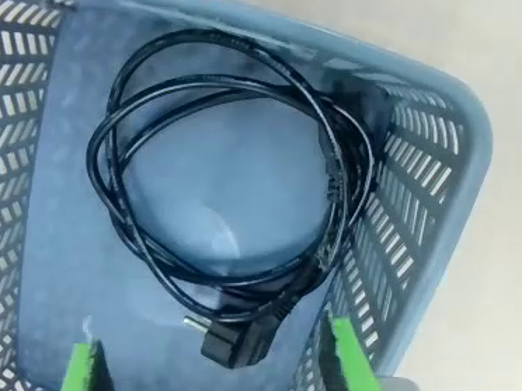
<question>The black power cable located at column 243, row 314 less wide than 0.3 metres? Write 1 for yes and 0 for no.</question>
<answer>1</answer>
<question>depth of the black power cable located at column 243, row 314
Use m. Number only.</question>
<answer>0.30</answer>
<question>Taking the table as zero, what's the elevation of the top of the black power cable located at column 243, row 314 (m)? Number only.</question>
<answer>0.04</answer>
